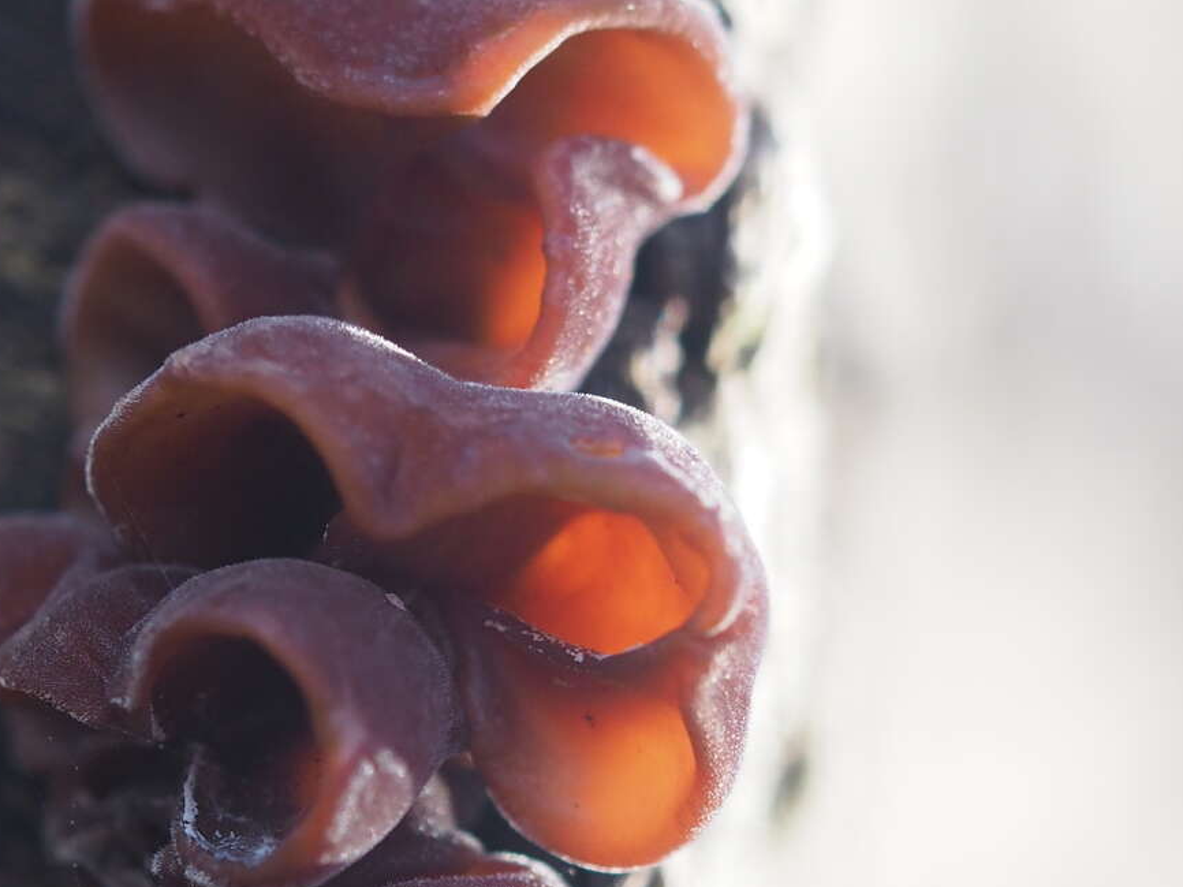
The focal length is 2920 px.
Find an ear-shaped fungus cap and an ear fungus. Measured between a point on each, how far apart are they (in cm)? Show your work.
Ear-shaped fungus cap: pixel (486, 550), depth ≈ 13.3 cm
Ear fungus: pixel (366, 622), depth ≈ 13.0 cm
Offset across the image ≈ 0.6 cm
Depth offset = 13.3 − 13.0 = 0.3 cm
Total distance = √(offset across the image² + depth offset²) = √(0.6² + 0.3²) = 0.7 cm
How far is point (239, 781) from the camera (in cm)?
13.5
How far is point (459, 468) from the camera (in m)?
0.13
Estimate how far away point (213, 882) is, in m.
0.13
